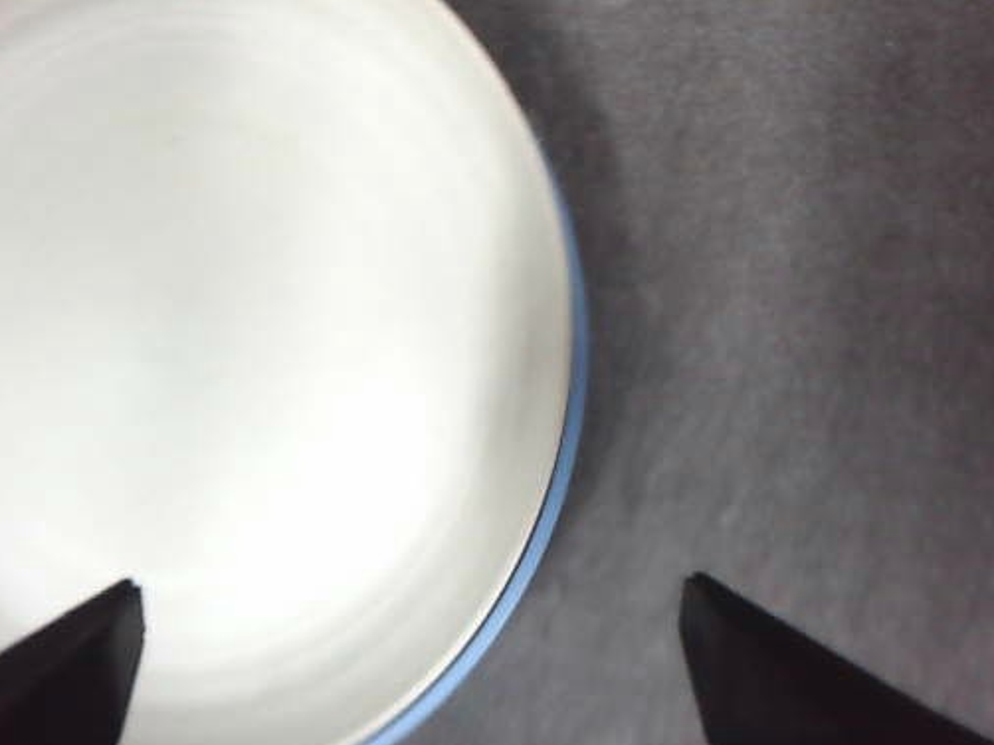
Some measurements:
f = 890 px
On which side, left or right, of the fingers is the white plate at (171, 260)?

Left

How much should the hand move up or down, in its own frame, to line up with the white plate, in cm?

Up: 1.9 centimetres

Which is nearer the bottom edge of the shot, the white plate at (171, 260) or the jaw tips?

The jaw tips

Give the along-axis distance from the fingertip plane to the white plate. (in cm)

About 12.7 centimetres

